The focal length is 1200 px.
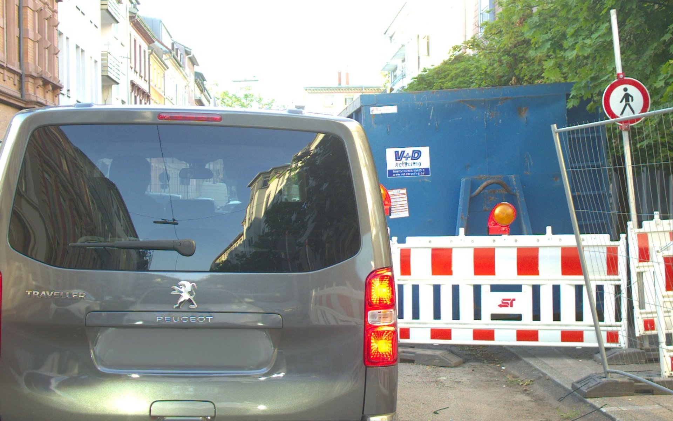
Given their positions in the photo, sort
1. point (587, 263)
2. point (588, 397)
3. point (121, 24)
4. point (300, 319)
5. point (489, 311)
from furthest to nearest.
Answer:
1. point (121, 24)
2. point (489, 311)
3. point (587, 263)
4. point (588, 397)
5. point (300, 319)

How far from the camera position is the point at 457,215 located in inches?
486

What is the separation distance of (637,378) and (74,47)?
34.1m

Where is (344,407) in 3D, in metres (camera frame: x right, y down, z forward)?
(0.04, 0.81, 4.87)

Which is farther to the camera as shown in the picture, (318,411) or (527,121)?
(527,121)

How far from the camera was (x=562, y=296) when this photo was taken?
12481 millimetres

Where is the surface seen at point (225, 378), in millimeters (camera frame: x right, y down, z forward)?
(-431, 679, 4773)

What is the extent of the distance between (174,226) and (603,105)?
8451 millimetres

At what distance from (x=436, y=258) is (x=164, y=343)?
6.38 m

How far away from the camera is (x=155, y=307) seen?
188 inches

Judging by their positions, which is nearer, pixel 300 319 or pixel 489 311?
pixel 300 319

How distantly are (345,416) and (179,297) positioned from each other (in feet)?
2.71

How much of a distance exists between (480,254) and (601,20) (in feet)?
8.45

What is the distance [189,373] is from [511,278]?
20.9 ft

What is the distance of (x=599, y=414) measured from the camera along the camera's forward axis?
27.2 ft

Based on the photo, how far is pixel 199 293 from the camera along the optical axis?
478cm

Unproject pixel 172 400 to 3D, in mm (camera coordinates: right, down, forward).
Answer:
(-642, 766, 4769)

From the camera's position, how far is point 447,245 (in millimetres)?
10985

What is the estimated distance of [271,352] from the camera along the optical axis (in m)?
4.84

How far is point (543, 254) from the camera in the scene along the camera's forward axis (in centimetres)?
1067

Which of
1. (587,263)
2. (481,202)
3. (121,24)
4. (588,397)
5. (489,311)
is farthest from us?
(121,24)

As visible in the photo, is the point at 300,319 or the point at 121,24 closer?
the point at 300,319

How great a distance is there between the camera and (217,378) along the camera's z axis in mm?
4798
